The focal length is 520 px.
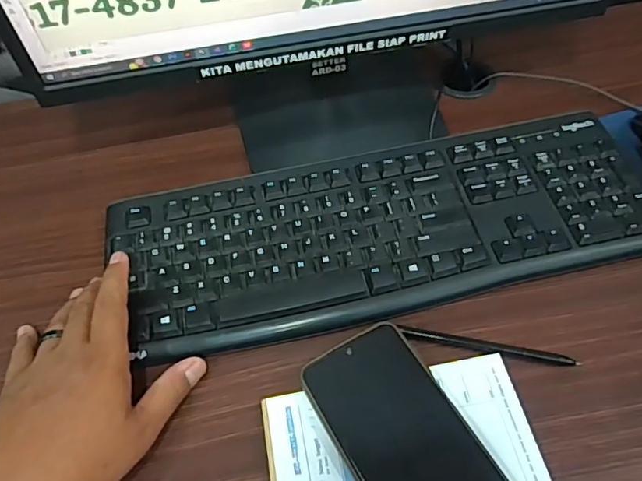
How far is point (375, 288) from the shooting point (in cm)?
38.8

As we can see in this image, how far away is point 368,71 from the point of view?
52.6 centimetres

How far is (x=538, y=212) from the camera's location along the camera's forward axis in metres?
0.417

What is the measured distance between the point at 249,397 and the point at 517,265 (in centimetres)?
22.0

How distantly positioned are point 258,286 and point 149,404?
0.361 feet

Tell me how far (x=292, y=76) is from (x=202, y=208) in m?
0.175

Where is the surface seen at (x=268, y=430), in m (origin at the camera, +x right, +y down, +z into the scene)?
(-0.034, 0.125, 0.343)

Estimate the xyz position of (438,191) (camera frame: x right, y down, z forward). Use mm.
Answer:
(97, -40, 432)

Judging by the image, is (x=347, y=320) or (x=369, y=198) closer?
(x=347, y=320)

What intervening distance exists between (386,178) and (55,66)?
0.909ft

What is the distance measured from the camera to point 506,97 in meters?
0.529

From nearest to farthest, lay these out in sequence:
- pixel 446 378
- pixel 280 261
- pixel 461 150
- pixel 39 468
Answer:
pixel 39 468 → pixel 446 378 → pixel 280 261 → pixel 461 150

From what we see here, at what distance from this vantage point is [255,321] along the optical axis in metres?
0.381

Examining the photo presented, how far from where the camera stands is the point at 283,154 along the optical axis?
1.571 feet

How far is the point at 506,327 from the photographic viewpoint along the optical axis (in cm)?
37.8

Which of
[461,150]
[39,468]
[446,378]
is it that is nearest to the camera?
[39,468]

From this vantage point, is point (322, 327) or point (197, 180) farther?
point (197, 180)

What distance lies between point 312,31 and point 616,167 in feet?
0.907

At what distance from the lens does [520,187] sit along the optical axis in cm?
43.2

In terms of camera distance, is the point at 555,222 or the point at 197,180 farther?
the point at 197,180

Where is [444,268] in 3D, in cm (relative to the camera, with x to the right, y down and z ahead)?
(9.3, 2.1, 39.4)

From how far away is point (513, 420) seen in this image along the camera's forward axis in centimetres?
33.9

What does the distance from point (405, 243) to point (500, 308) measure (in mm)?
85
